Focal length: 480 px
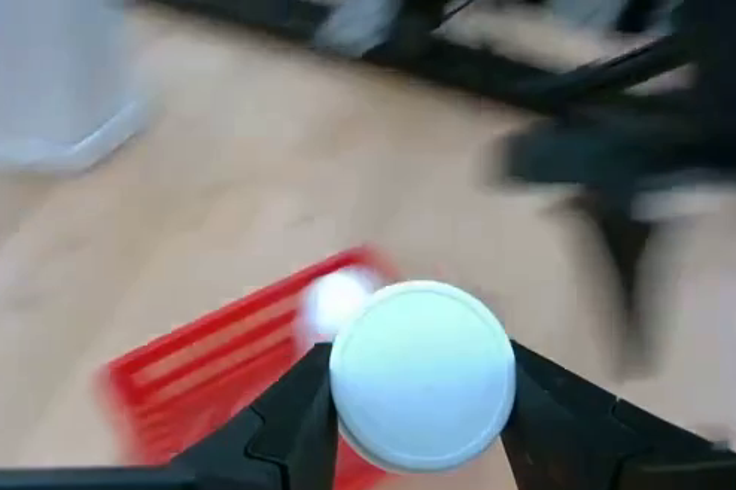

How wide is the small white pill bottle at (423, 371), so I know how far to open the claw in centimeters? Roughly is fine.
I'd say 3 cm.
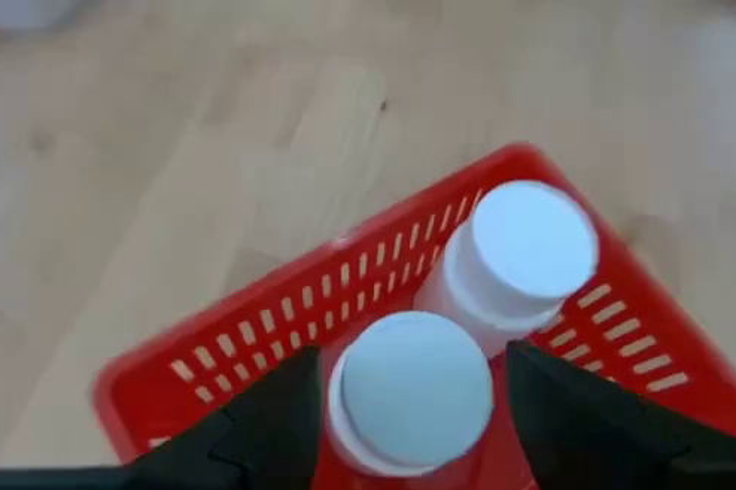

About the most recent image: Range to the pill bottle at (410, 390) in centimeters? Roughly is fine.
About 11 cm from the camera.
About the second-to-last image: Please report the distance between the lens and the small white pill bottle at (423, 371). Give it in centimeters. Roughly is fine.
About 9 cm.
